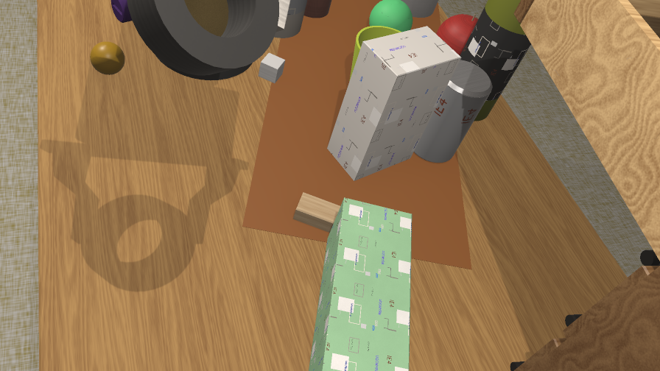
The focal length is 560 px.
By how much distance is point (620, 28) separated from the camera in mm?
334

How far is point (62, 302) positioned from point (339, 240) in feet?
0.837

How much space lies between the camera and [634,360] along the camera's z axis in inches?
11.79

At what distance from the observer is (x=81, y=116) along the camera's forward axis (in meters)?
0.645

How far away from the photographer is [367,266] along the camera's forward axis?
514 millimetres

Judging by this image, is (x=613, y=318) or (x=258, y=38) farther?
(x=613, y=318)

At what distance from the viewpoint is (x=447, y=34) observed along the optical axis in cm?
84.0

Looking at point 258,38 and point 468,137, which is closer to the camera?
point 258,38

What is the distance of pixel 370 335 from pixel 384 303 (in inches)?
1.37

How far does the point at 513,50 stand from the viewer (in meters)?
0.717

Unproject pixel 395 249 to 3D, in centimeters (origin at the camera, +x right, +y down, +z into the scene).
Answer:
(6.2, 6.0, 53.5)

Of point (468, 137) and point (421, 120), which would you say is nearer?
point (421, 120)

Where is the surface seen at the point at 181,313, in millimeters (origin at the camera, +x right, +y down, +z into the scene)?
(-138, 119, 523)

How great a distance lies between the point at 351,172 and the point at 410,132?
0.278ft

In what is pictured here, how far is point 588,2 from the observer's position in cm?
36.0

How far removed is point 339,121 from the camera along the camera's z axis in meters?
0.663

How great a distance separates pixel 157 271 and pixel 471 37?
1.628 ft
